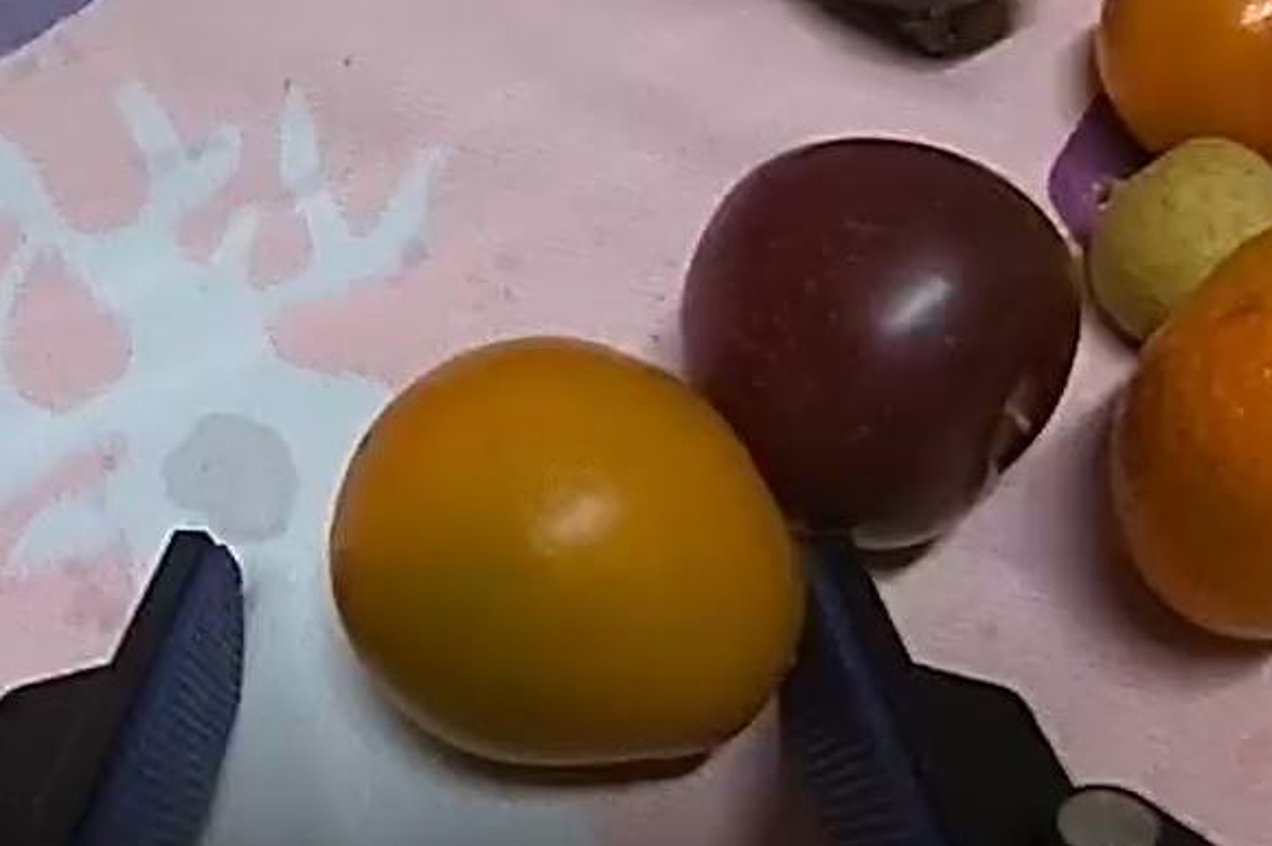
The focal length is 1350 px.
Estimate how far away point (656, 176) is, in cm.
16.0
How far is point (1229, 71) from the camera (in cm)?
14.3
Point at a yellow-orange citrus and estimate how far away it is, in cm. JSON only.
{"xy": [564, 647], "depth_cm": 10.0}
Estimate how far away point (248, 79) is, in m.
0.171
